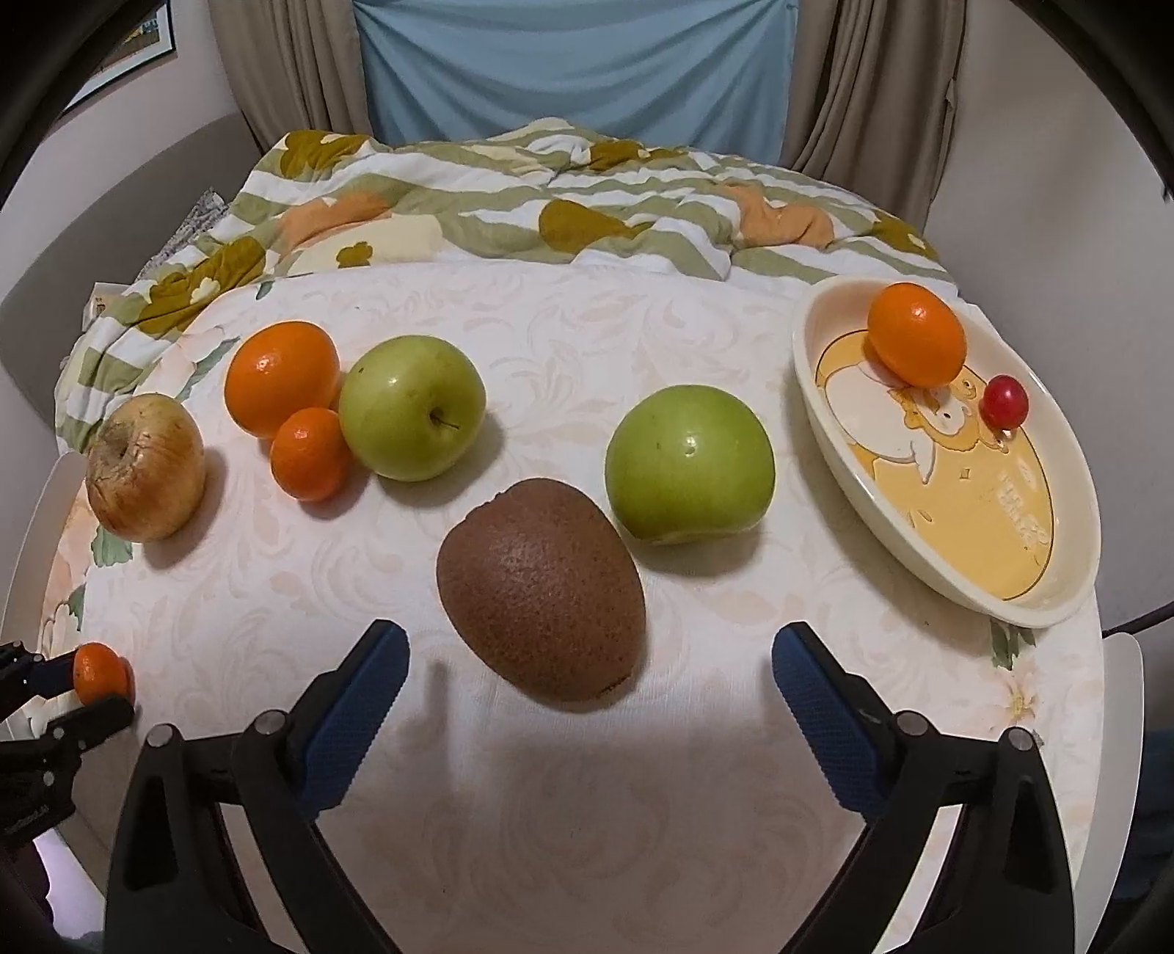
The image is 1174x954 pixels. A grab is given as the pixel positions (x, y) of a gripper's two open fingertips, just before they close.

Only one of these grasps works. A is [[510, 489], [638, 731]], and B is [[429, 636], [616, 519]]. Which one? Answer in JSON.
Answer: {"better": "A", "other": "blocked"}

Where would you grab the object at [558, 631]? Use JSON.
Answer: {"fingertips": [[407, 611], [690, 616]]}

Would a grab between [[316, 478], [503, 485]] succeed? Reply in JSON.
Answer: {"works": false, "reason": "slips"}

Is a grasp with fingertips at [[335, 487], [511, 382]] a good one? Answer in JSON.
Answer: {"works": true}

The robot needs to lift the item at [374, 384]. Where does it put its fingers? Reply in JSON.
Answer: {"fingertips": [[330, 426], [527, 426]]}

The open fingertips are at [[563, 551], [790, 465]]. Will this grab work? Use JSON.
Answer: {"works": false, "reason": "blocked"}

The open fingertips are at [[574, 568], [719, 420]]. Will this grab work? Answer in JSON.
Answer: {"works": false, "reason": "blocked"}

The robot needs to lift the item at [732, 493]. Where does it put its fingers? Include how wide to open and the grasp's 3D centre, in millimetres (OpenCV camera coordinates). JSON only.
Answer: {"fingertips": [[577, 457], [789, 524]], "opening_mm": 75, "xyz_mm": [31, -4, 145]}

